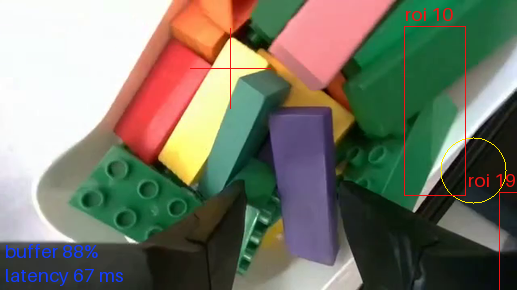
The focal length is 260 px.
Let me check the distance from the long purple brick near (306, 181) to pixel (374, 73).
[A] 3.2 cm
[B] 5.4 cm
B
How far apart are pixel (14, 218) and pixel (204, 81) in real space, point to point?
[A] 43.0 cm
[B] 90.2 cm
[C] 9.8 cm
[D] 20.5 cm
D
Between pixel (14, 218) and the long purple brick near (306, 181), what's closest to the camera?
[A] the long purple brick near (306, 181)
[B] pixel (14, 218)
A
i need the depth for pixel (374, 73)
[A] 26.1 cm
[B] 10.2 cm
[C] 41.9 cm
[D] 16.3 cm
B
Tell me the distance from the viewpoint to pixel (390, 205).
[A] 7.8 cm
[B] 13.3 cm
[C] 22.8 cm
A
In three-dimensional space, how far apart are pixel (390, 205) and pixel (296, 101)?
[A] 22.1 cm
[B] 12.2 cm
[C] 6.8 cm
C
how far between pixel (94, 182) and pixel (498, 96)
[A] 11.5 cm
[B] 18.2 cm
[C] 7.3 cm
B
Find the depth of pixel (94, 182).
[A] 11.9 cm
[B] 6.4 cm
A
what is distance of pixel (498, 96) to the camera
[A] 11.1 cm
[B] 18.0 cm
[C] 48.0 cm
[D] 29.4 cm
A
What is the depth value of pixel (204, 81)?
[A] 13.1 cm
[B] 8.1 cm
A
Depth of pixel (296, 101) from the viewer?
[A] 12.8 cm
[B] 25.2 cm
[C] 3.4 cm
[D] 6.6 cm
A
